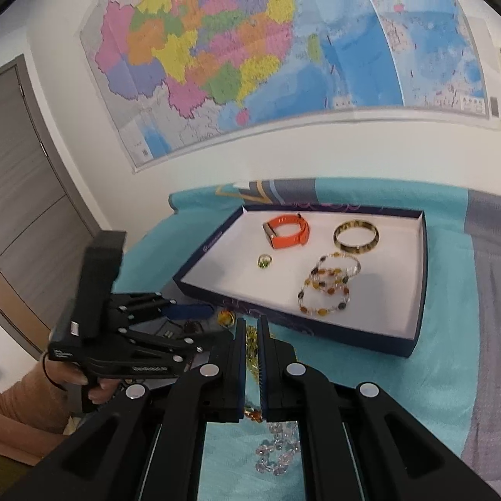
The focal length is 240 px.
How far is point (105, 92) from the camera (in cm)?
48.8
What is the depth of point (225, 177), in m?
0.501
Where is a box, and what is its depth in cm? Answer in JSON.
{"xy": [383, 313], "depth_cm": 19.7}
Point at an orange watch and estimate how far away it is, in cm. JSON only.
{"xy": [278, 242], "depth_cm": 31.6}
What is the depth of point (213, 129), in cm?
42.3
